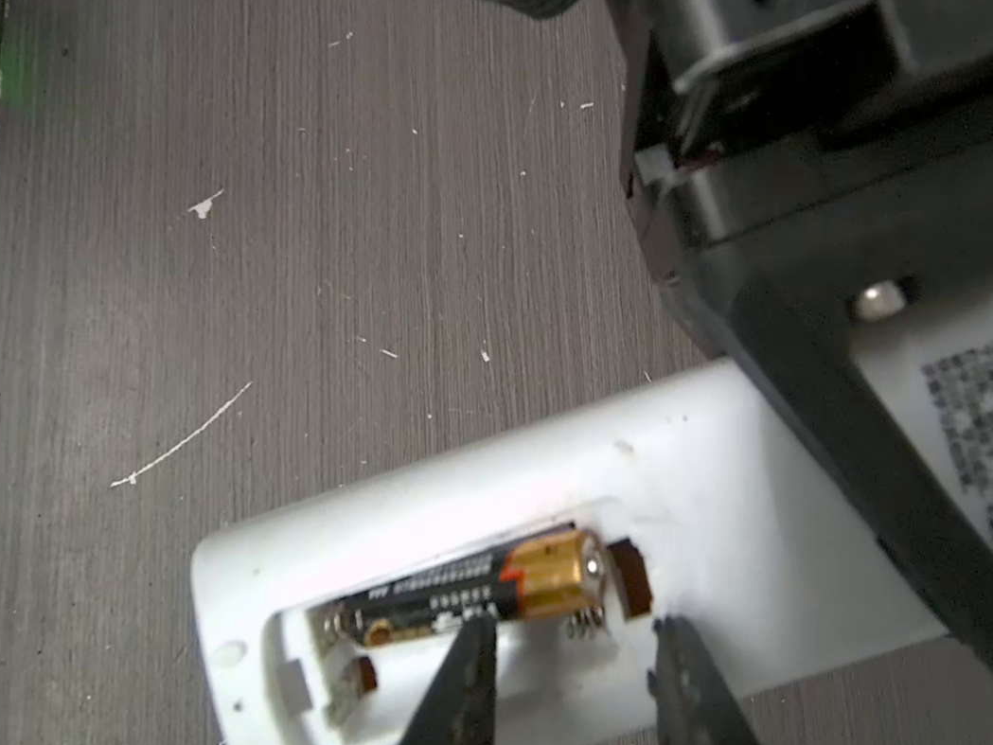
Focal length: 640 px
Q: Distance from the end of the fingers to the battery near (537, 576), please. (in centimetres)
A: 1.1
